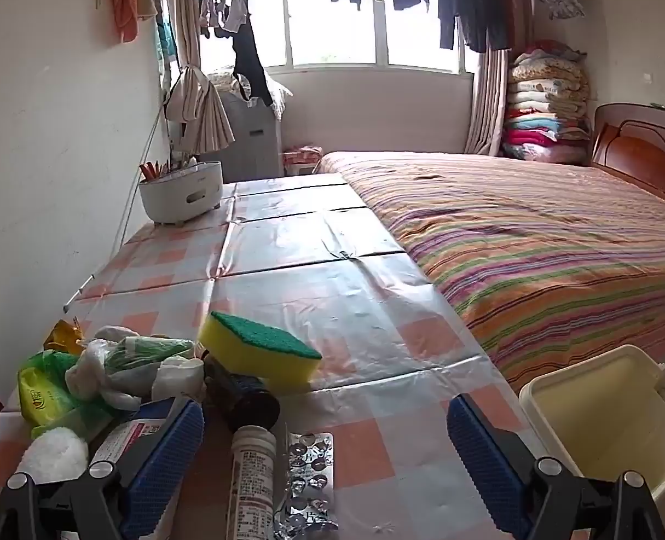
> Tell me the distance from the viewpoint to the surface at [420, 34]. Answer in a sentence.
The depth is 2.35 metres.
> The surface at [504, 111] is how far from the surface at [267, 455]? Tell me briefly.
Around 3.11 metres, point to point.
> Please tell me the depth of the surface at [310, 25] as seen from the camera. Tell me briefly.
Approximately 2.22 metres.
